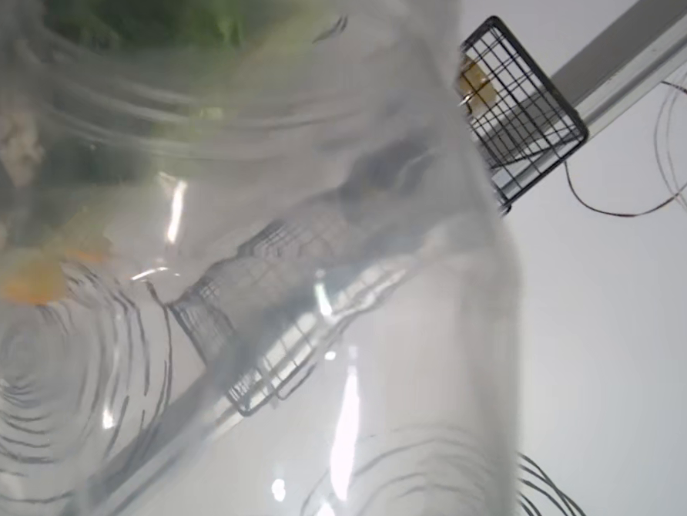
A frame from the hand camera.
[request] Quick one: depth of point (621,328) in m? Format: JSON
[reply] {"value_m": 0.555}
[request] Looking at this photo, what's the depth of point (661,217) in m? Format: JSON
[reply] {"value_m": 0.559}
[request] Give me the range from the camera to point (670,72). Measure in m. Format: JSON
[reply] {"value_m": 0.527}
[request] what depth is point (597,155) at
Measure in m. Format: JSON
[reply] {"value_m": 0.551}
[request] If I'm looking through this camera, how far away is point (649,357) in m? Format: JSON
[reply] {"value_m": 0.558}
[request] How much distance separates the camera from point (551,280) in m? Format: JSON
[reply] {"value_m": 0.546}
